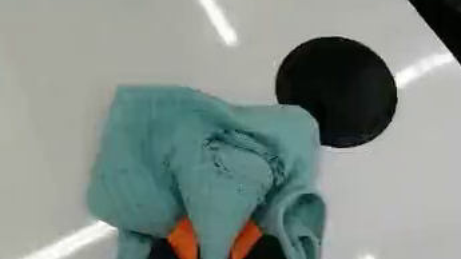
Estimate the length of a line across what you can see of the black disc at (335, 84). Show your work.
Physical size ≈ 8.9 cm
Endpoints: (297, 47), (382, 131)
Size in the image = √((382 − 297)² + (131 − 47)²) = 120 px
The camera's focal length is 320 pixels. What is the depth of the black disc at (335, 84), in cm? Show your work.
Depth = focal length × physical size / size in the image = 320 × 8.9 / 120 = 23.7 cm
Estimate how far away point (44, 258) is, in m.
0.205
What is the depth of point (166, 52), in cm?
24.3
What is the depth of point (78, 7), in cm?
25.2
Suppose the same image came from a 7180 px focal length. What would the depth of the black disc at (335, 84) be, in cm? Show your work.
Depth = focal length × physical size / size in the image = 7180 × 8.9 / 120 = 532.5 cm
